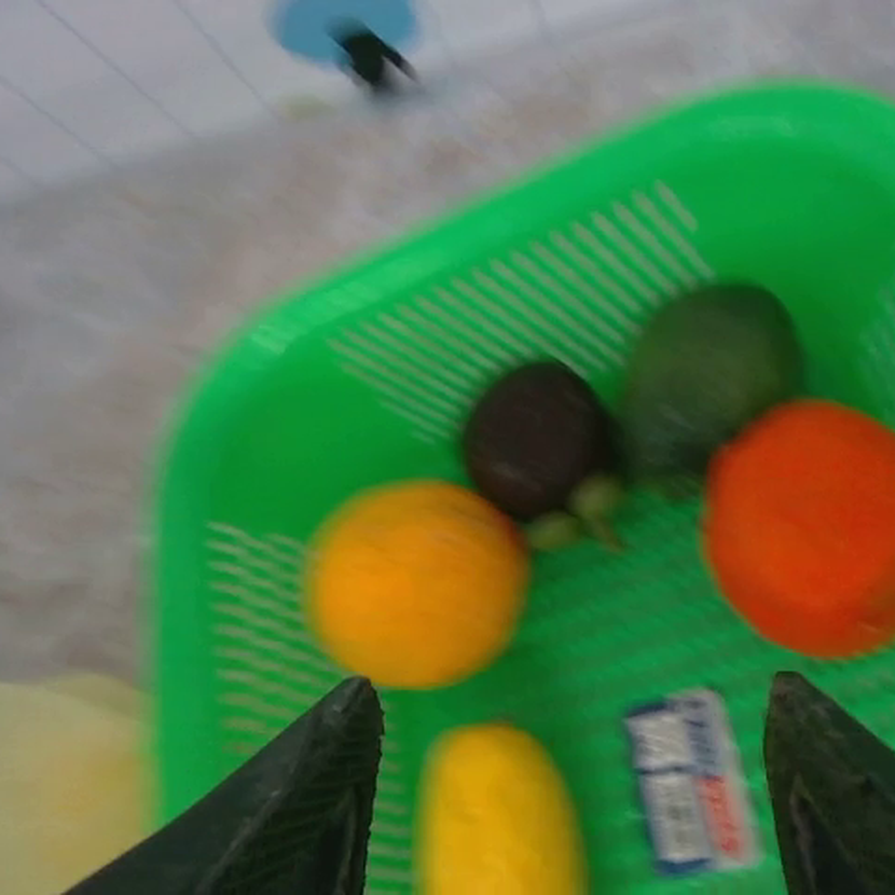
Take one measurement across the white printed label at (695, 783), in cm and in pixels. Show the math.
Physical span ≈ 3.5 cm
Edge pixels: (640, 795), (742, 773)
Span in pixels = √((742 - 640)² + (795 - 773)²) = 104 px
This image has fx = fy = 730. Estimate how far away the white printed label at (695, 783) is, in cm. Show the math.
Depth = focal length · physical span / span in pixels = 730 · 3.5 / 104 = 24.6 cm
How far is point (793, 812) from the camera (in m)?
0.08
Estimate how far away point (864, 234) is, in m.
0.21
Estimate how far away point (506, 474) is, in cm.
24.6
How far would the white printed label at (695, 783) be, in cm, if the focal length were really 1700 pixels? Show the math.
Depth = focal length · physical span / span in pixels = 1700 · 3.5 / 104 = 57.2 cm
